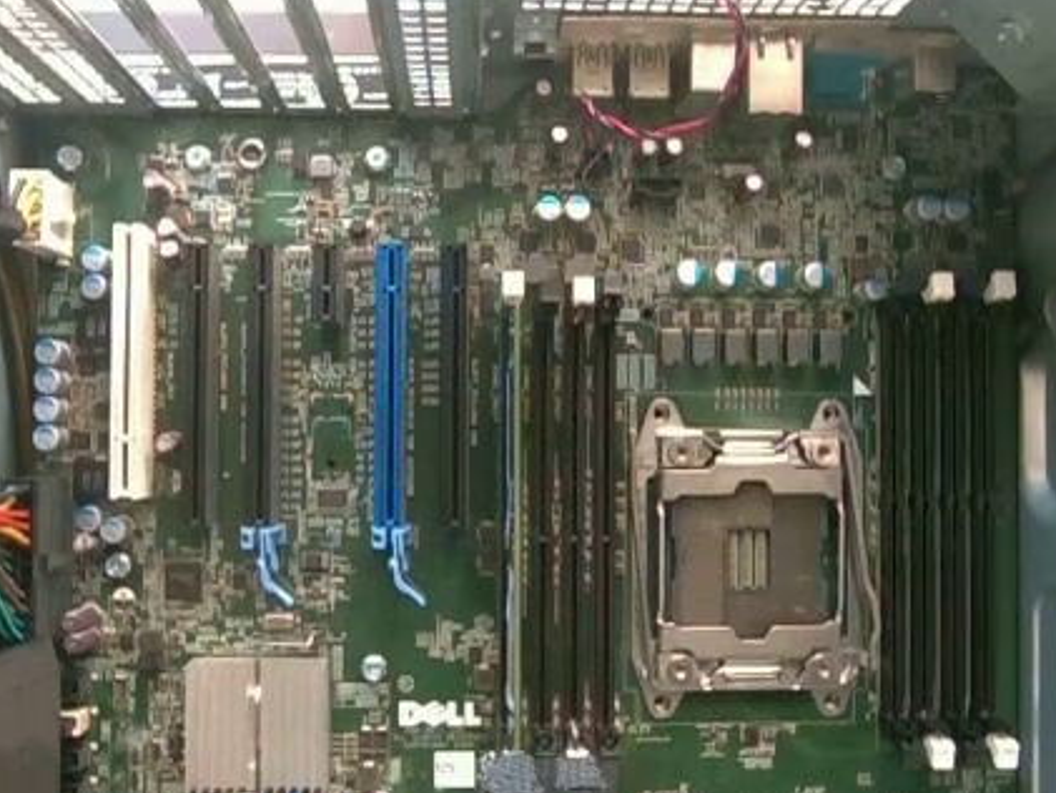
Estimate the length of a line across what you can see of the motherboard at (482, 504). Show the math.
Real size ≈ 30.7 cm
Edges: (78, 510), (1011, 497)
Apparent size = √((1011 − 78)² + (510 − 497)²) = 933 px
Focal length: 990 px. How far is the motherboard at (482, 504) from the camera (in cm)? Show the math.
Depth = focal length × real size ÷ apparent size = 990 × 30.7 ÷ 933 = 32.6 cm
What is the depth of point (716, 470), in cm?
31.9
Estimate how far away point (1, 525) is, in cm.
28.7
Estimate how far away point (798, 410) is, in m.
0.33
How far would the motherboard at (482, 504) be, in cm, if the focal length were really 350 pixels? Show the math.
Depth = focal length × real size ÷ apparent size = 350 × 30.7 ÷ 933 = 11.5 cm
